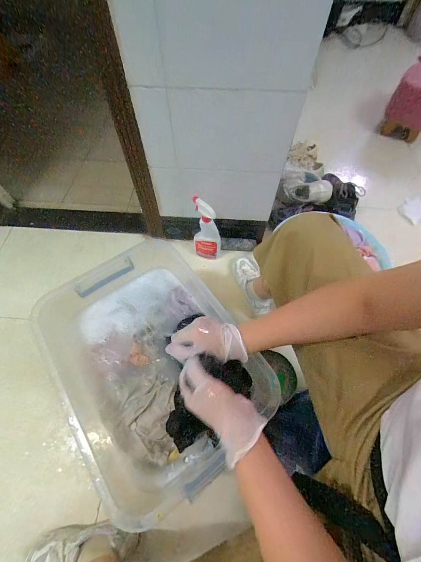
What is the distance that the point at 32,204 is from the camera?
1.08 meters

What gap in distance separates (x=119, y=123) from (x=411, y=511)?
0.80 m

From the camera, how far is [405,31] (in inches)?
45.70

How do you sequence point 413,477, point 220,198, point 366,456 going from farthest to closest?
point 220,198 → point 366,456 → point 413,477

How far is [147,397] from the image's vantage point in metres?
0.54

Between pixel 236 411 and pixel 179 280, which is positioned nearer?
pixel 236 411

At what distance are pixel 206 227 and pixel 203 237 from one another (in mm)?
55

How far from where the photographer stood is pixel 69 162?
3.020 feet

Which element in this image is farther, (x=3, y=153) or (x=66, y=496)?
(x=3, y=153)

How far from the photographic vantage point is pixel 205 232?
0.83m

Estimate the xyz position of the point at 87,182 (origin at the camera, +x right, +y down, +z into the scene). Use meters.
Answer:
(-0.501, -0.402, 1.004)

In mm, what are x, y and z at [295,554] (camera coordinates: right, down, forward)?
(83, 265, 239)

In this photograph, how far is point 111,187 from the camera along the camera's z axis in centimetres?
101.9

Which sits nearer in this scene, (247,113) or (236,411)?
(236,411)

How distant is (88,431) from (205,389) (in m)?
0.33

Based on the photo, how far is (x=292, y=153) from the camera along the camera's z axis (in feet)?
3.77

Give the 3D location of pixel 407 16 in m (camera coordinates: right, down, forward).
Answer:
(0.890, -1.192, 1.113)

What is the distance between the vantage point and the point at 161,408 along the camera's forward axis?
0.52 meters

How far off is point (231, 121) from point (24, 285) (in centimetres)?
87.9

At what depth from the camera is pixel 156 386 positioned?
0.55m

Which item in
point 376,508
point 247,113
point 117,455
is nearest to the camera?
point 376,508

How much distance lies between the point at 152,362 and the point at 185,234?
548 millimetres

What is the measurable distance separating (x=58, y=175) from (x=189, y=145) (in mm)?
633
